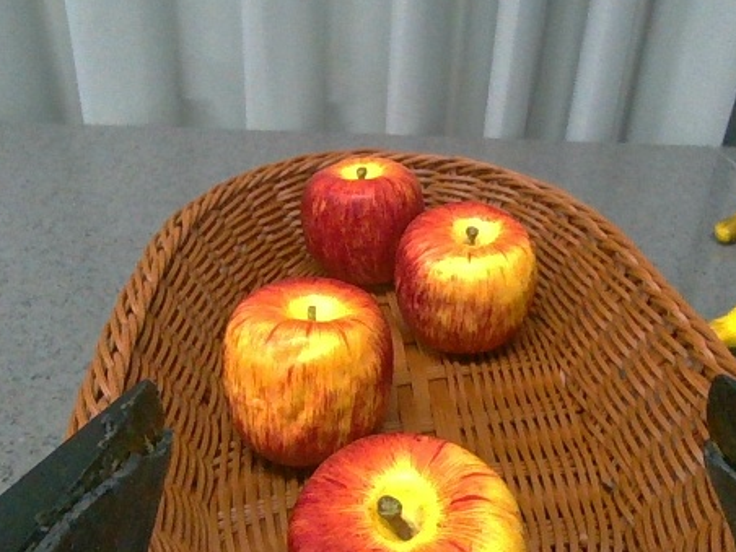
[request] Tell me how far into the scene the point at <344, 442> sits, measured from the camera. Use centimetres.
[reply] Approximately 24.8 centimetres.
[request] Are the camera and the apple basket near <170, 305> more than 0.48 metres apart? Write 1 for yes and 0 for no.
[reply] 0
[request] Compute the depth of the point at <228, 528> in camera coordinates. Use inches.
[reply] It's about 9.6 inches away.
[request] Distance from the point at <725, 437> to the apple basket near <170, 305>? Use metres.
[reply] About 0.248 metres apart.
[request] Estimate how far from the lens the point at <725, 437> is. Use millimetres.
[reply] Estimated at 95 millimetres.
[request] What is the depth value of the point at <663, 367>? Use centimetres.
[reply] It's 27.2 centimetres away.
